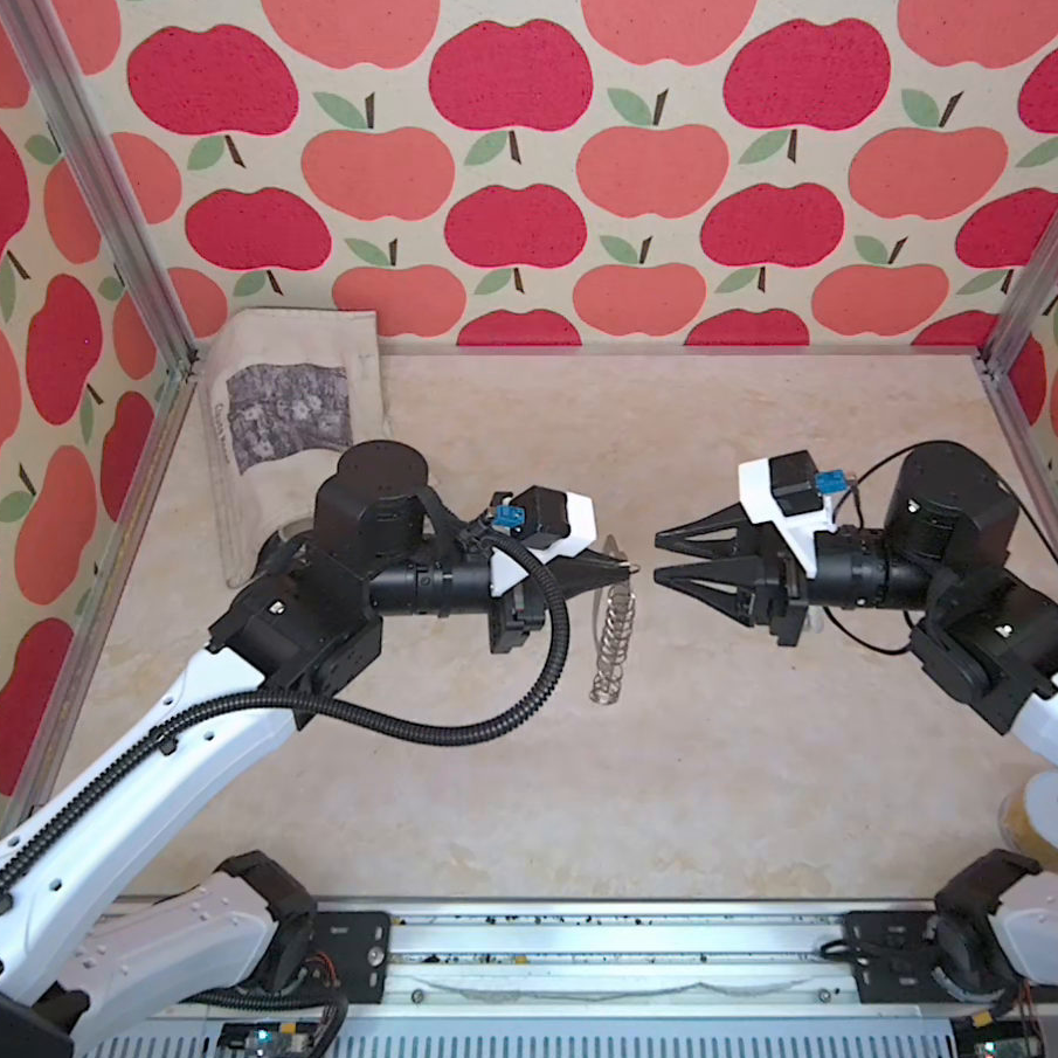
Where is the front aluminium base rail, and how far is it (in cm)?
(412, 1003), 73.4 cm
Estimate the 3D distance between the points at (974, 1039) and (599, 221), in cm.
93.6
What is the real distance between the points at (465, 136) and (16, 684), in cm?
78.0
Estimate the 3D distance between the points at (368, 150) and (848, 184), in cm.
60.3
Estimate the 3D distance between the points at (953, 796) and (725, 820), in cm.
22.9
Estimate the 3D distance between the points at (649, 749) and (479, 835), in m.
0.189
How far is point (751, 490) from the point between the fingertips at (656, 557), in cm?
11.4
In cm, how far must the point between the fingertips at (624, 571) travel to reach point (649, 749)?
33.7
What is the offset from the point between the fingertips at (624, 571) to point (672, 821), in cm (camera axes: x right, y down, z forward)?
6.5, 27.4, 19.5
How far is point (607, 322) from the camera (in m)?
1.247
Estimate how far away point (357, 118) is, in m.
1.017
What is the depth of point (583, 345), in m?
1.278
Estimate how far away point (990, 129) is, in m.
1.025
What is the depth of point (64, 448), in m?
0.997
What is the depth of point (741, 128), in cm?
103.1
